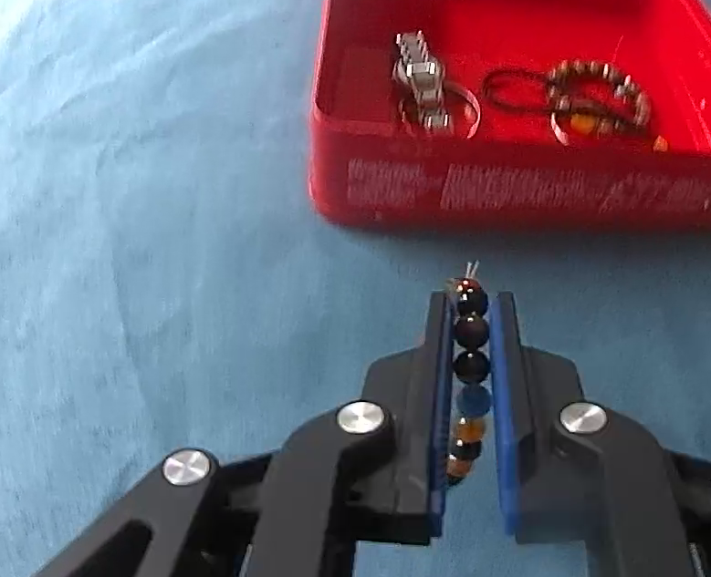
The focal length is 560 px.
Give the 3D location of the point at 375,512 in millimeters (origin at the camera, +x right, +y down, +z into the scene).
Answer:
(1, 30, 71)

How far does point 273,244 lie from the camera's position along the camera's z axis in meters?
0.272

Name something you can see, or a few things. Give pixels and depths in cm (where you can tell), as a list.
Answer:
- red tin (541, 199): 25.8 cm
- multicoloured bead bracelet (470, 381)
- blue cloth (12, 217): 27.0 cm
- brown bead bracelet (601, 98)
- silver watch band (423, 89)

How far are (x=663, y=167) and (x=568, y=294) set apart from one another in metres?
0.079

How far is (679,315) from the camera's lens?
0.854 ft

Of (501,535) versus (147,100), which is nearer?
(501,535)

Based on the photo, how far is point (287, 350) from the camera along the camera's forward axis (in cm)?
24.7

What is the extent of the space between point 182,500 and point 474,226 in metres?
0.236

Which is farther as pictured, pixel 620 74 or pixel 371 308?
pixel 620 74

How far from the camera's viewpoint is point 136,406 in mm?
230

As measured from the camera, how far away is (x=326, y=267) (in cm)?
26.8

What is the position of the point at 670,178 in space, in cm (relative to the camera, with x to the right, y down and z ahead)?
(15.5, -5.1, 24.3)

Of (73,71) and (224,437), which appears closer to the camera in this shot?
(224,437)

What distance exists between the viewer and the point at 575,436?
0.236 feet

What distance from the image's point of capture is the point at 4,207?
27.2 centimetres

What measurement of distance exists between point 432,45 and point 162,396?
276mm

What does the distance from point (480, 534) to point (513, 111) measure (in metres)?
0.243

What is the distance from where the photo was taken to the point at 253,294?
10.19 inches
